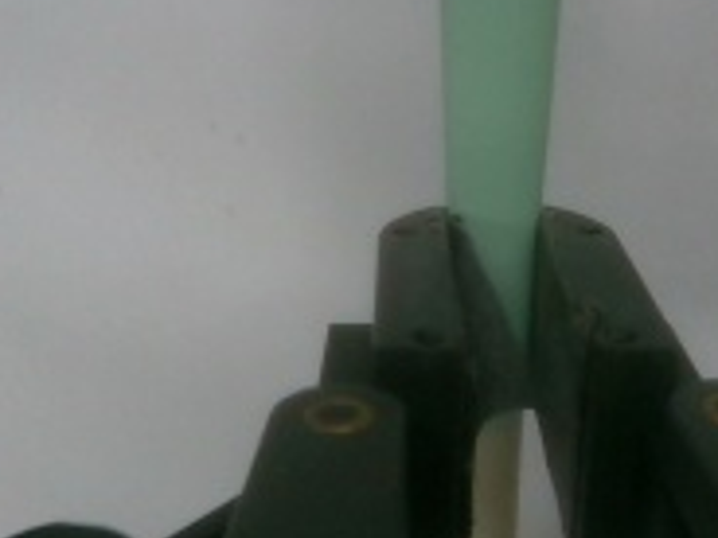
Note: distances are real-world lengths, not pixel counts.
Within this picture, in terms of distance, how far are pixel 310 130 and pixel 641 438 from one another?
0.342 ft

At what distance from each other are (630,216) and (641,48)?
0.03 m

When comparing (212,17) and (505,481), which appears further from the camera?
(212,17)

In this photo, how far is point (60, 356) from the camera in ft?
0.57

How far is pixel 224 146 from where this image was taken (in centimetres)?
16.9

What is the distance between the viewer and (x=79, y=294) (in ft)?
0.57

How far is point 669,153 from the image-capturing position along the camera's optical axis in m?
0.15

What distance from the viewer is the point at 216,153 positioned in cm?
16.9

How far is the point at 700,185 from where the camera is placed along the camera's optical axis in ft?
0.49

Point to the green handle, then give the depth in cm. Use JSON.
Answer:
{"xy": [505, 5], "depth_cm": 8.0}

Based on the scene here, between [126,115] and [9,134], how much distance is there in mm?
26

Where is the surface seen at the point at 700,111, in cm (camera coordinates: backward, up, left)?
(-14.9, 2.9, -6.2)

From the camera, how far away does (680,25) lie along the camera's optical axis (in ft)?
0.49

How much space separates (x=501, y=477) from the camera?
0.339 ft

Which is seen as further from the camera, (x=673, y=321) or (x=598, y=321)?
(x=673, y=321)

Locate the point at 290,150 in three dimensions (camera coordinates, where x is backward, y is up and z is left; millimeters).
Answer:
(-166, 23, 13)

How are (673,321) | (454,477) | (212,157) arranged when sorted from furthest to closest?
1. (212,157)
2. (673,321)
3. (454,477)

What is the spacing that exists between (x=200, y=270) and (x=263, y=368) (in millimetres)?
23
